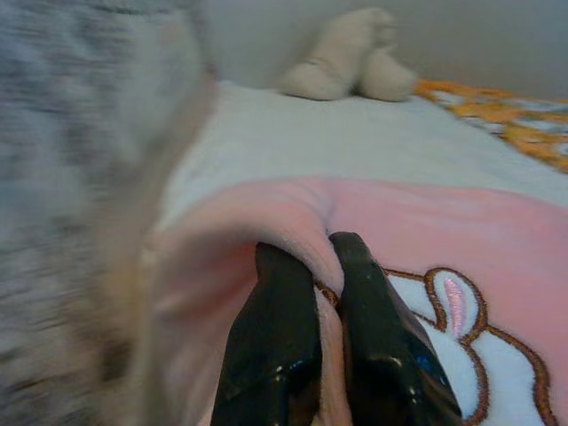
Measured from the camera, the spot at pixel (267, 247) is 3.1 inches away.
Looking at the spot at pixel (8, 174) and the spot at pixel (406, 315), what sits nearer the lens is the spot at pixel (406, 315).
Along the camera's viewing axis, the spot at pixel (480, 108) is 46.1 inches out.
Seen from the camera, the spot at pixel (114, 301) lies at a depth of 12.8 inches.
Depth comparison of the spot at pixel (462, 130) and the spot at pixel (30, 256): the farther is the spot at pixel (462, 130).
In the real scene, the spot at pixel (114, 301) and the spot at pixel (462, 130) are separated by 38.2 inches, point to point.
